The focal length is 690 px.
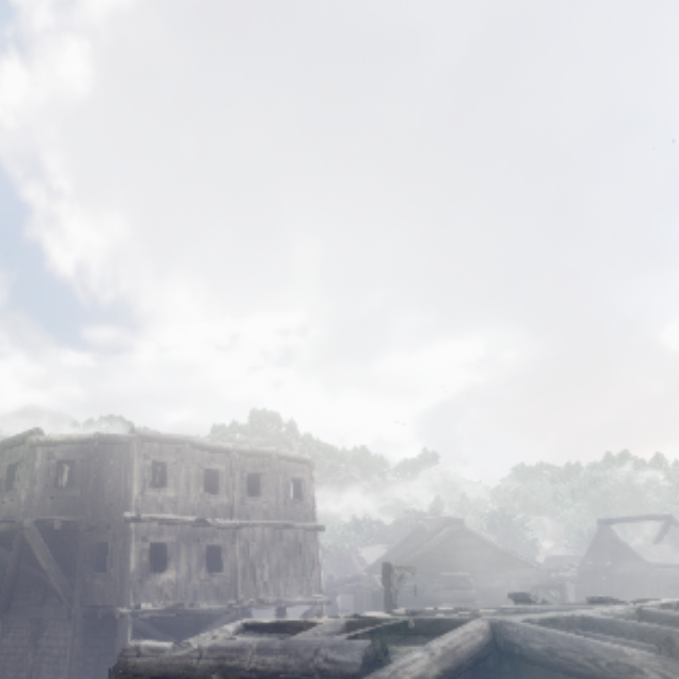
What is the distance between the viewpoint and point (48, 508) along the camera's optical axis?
74.3 ft

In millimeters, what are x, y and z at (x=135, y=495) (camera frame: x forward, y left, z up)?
(22739, 6792, -5314)

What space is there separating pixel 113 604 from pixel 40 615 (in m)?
3.94

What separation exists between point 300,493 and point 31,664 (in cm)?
1147

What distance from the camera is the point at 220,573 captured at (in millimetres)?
24352

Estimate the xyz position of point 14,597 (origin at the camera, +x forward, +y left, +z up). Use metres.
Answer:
(25.12, 12.02, -9.66)

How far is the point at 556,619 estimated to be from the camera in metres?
9.43

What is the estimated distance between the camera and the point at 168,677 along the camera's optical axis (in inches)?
342

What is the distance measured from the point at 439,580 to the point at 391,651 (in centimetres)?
2927

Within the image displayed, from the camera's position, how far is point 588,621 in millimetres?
9902

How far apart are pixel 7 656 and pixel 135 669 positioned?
748 inches

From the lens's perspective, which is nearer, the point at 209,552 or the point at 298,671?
the point at 298,671

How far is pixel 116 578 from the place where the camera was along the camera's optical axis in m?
21.8

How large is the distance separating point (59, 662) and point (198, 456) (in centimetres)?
793

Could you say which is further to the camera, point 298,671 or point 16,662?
point 16,662

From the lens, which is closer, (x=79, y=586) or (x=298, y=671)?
(x=298, y=671)

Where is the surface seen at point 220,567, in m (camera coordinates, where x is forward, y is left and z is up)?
(24.66, 4.32, -8.30)

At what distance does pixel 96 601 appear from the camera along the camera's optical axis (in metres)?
22.1

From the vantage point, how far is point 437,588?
33920 millimetres

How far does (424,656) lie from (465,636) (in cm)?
85

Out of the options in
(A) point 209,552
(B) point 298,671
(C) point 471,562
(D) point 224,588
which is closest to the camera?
(B) point 298,671

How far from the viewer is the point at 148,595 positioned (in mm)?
21994

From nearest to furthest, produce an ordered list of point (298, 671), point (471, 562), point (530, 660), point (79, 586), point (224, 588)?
point (298, 671)
point (530, 660)
point (79, 586)
point (224, 588)
point (471, 562)
